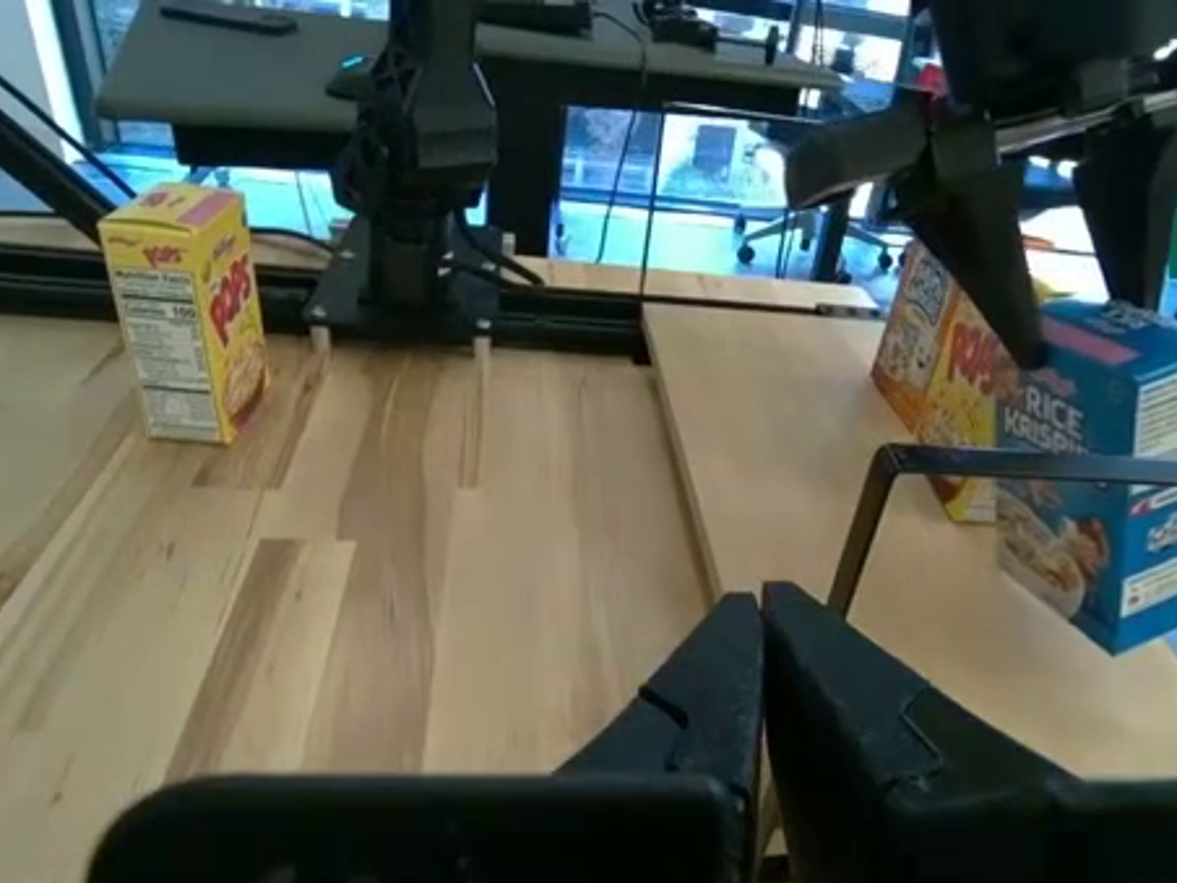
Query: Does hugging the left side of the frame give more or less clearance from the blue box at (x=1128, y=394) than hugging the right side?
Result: more
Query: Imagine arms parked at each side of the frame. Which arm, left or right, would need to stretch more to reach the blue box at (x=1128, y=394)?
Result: left
